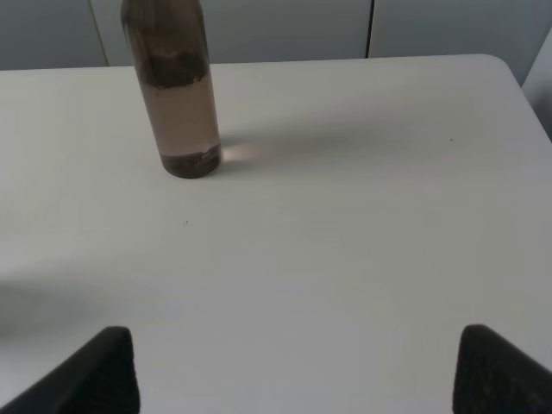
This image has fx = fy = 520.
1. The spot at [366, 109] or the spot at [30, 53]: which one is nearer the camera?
The spot at [366, 109].
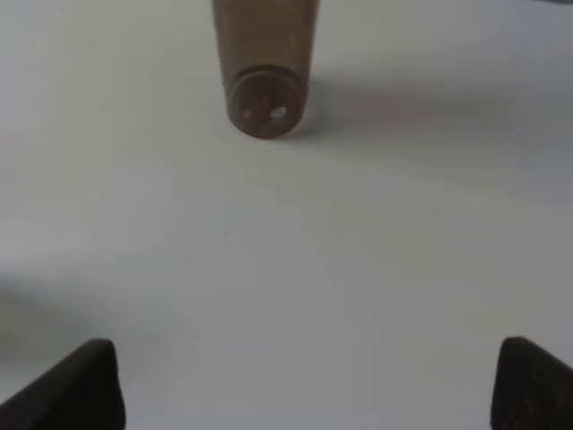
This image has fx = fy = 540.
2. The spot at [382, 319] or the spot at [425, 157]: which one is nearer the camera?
The spot at [382, 319].
